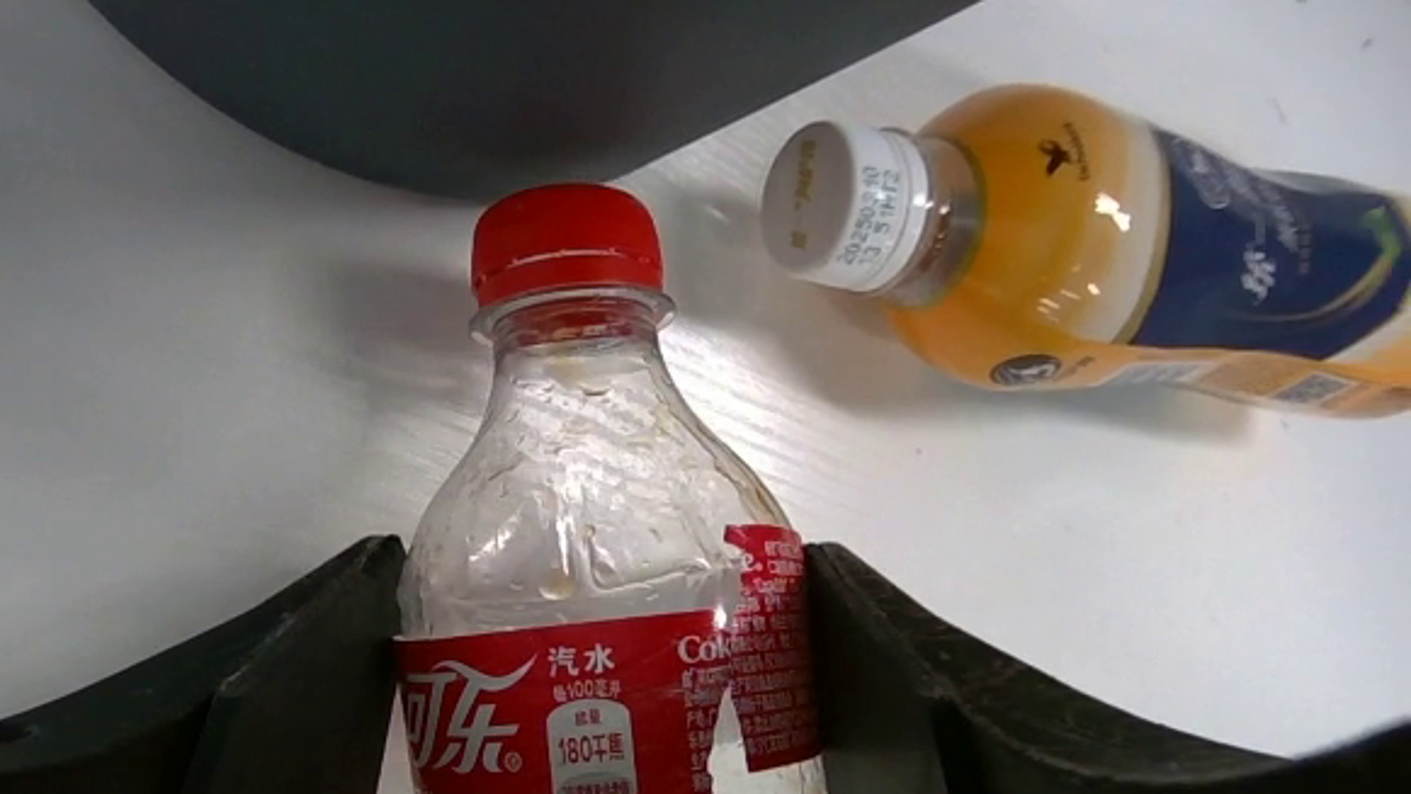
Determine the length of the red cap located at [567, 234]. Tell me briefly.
Around 2.7 cm long.
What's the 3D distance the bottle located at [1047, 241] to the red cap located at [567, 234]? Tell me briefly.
Roughly 9.5 cm.
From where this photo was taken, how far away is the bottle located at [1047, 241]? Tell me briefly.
17.4 cm.
